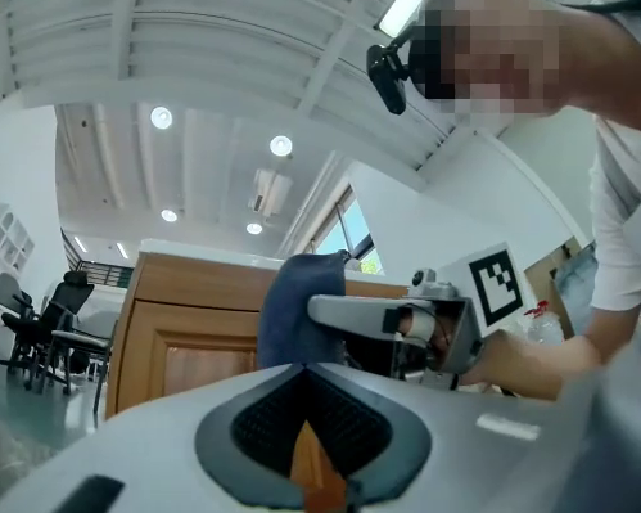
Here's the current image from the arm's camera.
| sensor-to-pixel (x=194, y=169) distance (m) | 5.04 |
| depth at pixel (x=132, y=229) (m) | 5.43 |
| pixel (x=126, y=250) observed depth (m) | 5.39 |
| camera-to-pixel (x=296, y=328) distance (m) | 0.16 |
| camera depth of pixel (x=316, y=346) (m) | 0.16 |
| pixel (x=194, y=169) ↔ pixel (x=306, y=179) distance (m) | 3.50 |
